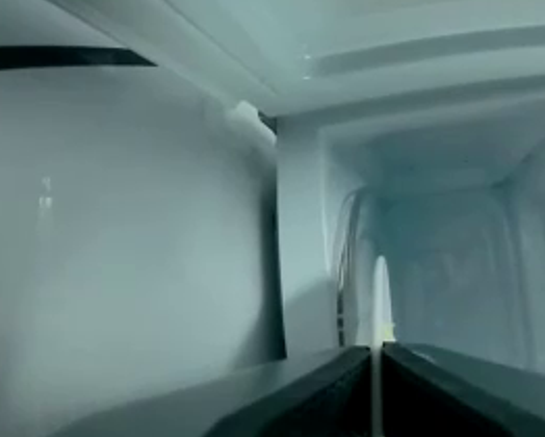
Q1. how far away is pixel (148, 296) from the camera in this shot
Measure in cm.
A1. I'd estimate 11.7 cm.

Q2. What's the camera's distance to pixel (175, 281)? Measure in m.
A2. Close to 0.130 m.

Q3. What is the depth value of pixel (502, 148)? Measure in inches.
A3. Close to 8.6 in.

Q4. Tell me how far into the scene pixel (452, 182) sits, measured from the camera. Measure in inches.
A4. 13.0 in, roughly.

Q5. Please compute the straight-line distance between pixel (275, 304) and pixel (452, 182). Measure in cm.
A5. 26.8 cm or so.

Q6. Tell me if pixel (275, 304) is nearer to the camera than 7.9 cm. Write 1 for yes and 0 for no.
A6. 0

